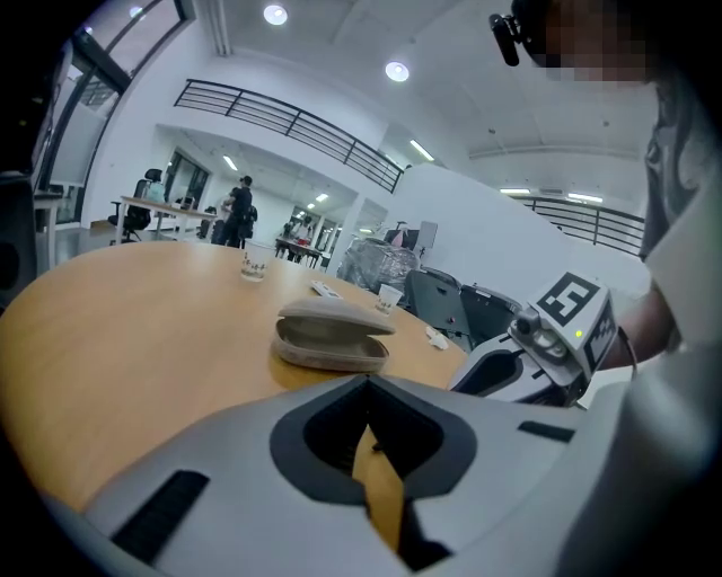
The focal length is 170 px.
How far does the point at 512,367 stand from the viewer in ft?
0.448

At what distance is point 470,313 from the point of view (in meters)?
1.234

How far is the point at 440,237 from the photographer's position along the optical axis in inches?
95.54

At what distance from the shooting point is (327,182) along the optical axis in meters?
3.507

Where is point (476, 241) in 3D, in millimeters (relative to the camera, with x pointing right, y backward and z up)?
(1494, -1972, 628)

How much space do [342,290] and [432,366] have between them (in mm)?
424

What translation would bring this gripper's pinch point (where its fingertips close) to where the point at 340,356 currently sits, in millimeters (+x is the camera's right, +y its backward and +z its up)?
(-35, -78, -25)

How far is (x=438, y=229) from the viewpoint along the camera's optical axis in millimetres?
2494

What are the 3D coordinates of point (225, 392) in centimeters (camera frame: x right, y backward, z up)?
(-12.1, -10.9, -9.1)

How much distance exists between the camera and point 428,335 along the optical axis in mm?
512

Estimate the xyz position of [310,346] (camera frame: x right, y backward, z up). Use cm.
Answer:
(-7.6, -23.2, -8.3)

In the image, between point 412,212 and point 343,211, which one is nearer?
point 412,212

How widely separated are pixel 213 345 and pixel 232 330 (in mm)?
41

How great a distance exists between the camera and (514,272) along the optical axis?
1.546 metres

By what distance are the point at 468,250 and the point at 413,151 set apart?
398.7 cm

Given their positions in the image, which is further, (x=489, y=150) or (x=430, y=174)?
(x=489, y=150)

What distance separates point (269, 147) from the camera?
262.9 cm

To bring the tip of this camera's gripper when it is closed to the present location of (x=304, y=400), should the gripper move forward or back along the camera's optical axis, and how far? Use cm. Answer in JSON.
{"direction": "back", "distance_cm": 3.7}

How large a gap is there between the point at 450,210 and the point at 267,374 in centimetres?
300.2

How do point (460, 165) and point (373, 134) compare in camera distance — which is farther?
point (460, 165)

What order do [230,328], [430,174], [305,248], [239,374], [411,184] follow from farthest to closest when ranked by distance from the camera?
[411,184]
[430,174]
[305,248]
[230,328]
[239,374]

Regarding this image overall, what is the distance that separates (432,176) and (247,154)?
4140 millimetres

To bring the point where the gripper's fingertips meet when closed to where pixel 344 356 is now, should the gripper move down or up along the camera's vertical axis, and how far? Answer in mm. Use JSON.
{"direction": "down", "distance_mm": 26}

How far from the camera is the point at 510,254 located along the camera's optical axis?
5.306 feet

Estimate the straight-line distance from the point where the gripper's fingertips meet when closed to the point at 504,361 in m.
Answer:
0.154

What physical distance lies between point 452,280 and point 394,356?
169.4 cm

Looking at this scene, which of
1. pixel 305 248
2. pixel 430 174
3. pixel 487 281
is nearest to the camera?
pixel 487 281
